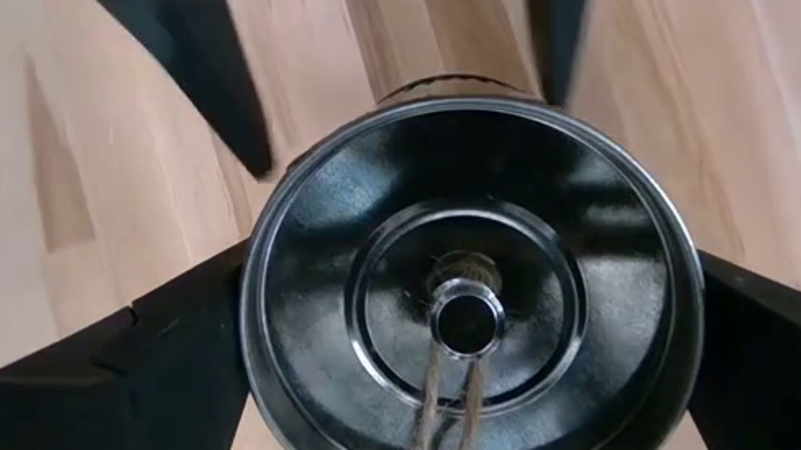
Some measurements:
Query: What is the distance that the fingertips are from the lid at (475, 179)?
Result: Roughly 3.0 centimetres
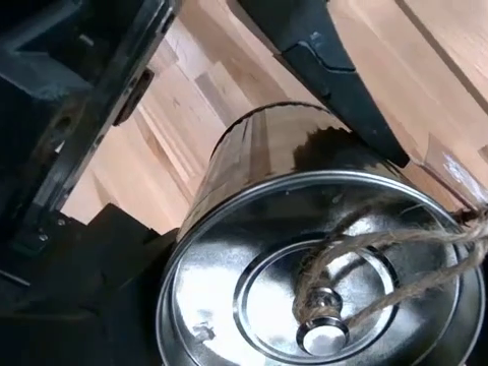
Query: What is the distance that the fingertips are from the silver-grey metal jar at (295, 173)?
Result: Roughly 4.5 centimetres
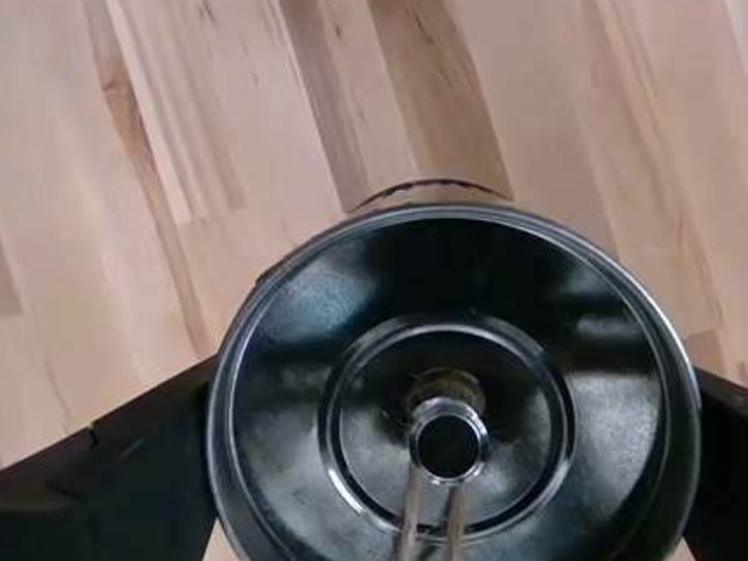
Query: What is the distance that the fingertips are from the lid at (460, 292)?
Result: Roughly 3.0 centimetres
